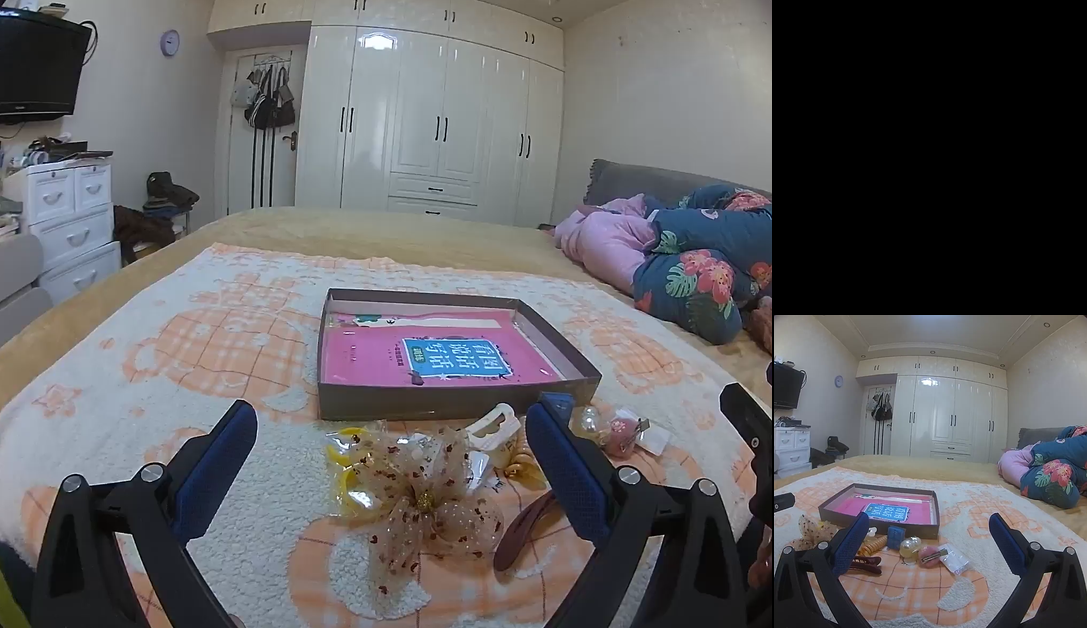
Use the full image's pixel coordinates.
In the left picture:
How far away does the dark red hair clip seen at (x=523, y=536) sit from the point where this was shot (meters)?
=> The dark red hair clip seen at (x=523, y=536) appears at a camera distance of 0.157 meters.
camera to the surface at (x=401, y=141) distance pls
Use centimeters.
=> The distance from the camera to the surface at (x=401, y=141) is 249.4 centimeters.
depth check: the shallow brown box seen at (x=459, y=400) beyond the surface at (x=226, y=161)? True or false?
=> false
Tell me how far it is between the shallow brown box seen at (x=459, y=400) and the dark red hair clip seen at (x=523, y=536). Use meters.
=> The dark red hair clip seen at (x=523, y=536) lies at a distance from the shallow brown box seen at (x=459, y=400) of about 0.140 meters.
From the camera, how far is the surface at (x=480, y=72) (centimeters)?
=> From the viewpoint of this photo, the surface at (x=480, y=72) is 224.4 centimeters away.
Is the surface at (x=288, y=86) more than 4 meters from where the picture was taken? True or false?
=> false
